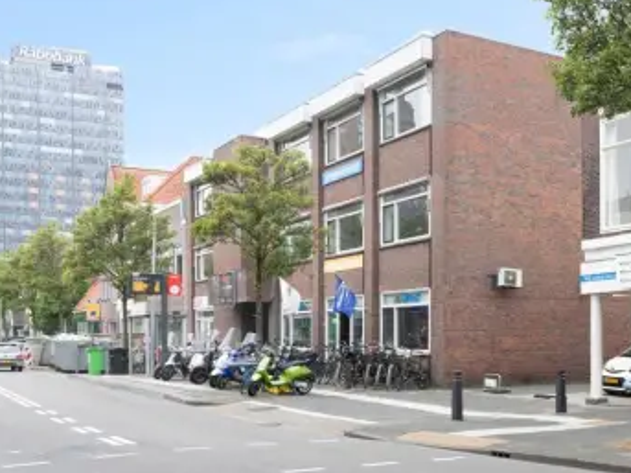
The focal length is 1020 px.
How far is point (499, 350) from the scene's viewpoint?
92.4 ft

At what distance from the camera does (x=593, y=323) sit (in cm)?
2178

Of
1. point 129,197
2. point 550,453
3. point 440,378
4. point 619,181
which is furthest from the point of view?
point 129,197

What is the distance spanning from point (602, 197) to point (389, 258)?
32.2 feet

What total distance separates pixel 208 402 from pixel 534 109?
41.3 feet

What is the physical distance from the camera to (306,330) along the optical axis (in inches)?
1475

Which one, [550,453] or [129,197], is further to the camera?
[129,197]

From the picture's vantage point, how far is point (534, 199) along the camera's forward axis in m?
29.5

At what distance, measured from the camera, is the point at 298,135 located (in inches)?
1509

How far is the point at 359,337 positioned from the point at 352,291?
95.8 inches

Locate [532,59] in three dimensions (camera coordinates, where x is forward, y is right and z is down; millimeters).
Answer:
(29533, 6387, -5197)

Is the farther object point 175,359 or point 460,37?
point 175,359

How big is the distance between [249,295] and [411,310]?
13251mm

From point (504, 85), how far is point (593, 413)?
40.8 feet

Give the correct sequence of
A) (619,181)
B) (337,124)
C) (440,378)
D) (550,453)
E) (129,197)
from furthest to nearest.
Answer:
(129,197), (337,124), (440,378), (619,181), (550,453)

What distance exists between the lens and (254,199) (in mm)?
29625

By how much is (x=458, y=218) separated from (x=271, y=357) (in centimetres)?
640

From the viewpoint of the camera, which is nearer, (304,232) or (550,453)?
(550,453)

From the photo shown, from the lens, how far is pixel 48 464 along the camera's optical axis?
1372cm

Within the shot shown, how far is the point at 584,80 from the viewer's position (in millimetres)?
13595

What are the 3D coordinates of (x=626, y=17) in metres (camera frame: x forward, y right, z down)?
(13.70, 4.29, -3.02)

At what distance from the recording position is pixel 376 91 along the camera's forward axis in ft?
105

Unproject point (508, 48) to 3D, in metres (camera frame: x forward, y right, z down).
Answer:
(29.22, 5.61, -5.46)
